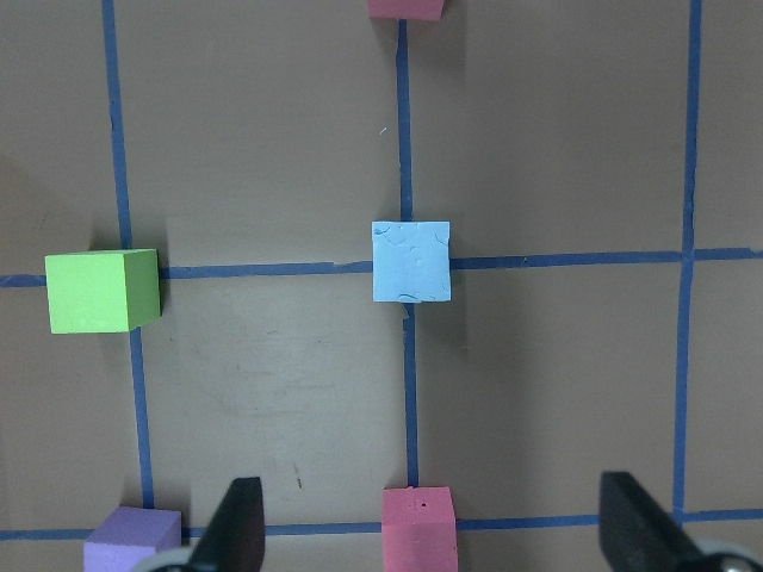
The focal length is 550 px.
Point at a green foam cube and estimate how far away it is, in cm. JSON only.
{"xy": [103, 288], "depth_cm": 41.0}
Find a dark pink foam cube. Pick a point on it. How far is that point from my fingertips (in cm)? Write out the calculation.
Where the fingertips would meet: pixel (427, 485), depth ~ 16.0 cm
Dark pink foam cube: pixel (421, 524), depth ~ 43.9 cm
Forward = object depth - fingertip depth = 43.9 - 16.0 = 27.9 cm
Right of the fingertips ~ 1.6 cm
Down from the fingertips ~ 13.3 cm
Distance = sqrt(forward**2 + right**2 + down**2) = sqrt(27.9**2 + 1.6**2 + 13.3**2) = 30.9 cm
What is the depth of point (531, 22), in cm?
45.1
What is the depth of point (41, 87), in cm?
45.6
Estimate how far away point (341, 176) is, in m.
0.465
